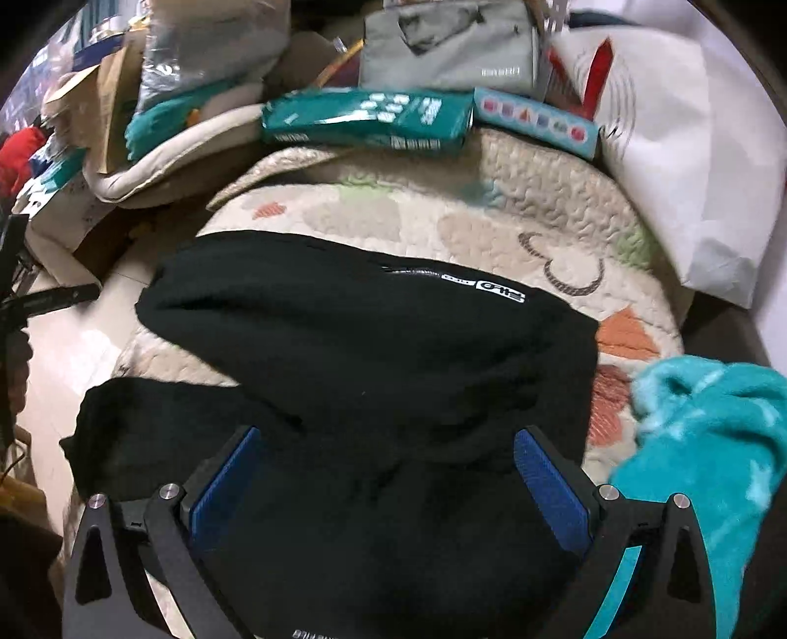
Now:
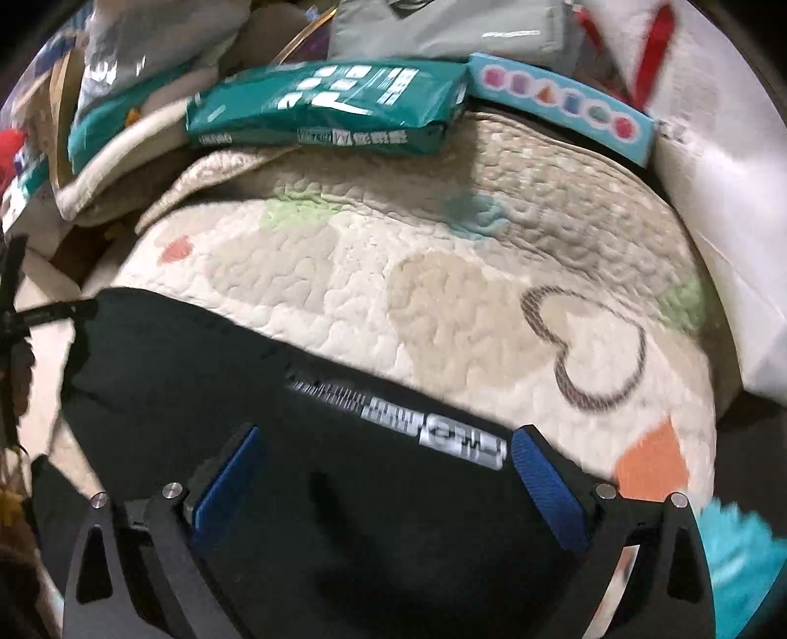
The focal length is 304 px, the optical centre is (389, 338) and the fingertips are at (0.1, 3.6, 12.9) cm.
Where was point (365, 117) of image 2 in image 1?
[414, 131]
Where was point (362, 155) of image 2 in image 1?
[408, 155]
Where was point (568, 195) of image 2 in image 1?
[542, 179]
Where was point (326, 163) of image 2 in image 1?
[379, 160]
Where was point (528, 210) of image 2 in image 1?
[516, 190]
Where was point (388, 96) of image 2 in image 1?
[427, 117]
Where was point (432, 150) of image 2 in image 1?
[455, 153]
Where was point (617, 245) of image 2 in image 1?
[578, 209]
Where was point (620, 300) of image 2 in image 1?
[584, 244]
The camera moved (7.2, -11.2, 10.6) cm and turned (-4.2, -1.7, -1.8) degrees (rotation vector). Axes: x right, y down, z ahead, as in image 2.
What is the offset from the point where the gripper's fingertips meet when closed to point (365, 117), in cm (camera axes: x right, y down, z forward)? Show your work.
Match in image 1: (414, 131)
Lens distortion: too large to triangulate
Depth ≈ 19.6 cm
Right of the camera ≈ -1.9 cm
Down from the camera ≈ -17.9 cm
Offset = (right, down, depth) − fingertips = (-1.9, -17.9, 19.6) − (0.1, 3.6, 12.9) = (-2.0, -21.5, 6.7) cm
Is that point where the fingertips would close? no
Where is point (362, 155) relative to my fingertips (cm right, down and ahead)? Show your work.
Match in image 1: (408, 155)
Lens distortion: too large to triangulate
Depth ≈ 24.8 cm
Right of the camera ≈ -2.6 cm
Down from the camera ≈ -17.4 cm
Offset = (right, down, depth) − fingertips = (-2.6, -17.4, 24.8) − (0.1, 3.6, 12.9) = (-2.7, -21.0, 11.9) cm
Is that point where the fingertips would close? no
